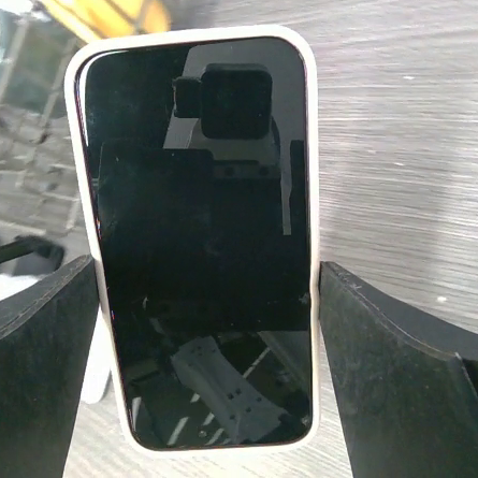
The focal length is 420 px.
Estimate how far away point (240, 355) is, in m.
0.145
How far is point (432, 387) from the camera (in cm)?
6.9
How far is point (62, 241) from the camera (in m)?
0.452
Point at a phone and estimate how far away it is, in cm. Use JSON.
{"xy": [193, 122], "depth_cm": 12.4}
